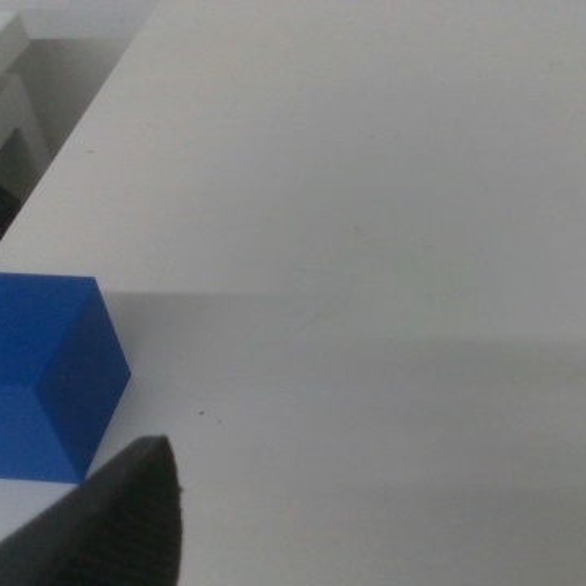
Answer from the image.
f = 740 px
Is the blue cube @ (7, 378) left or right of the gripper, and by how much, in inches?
left by 4
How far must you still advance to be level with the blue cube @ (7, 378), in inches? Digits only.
4
